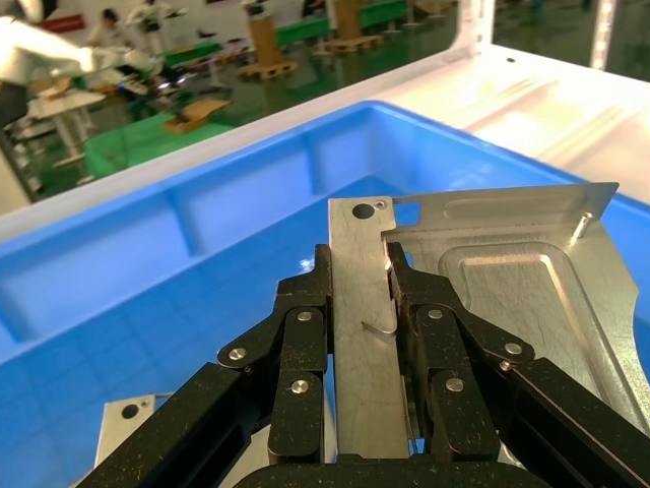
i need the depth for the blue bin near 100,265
298 millimeters
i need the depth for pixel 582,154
452 millimeters
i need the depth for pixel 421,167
361 millimeters
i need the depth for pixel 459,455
78 millimeters
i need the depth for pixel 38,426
248 millimeters
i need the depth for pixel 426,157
353 millimeters
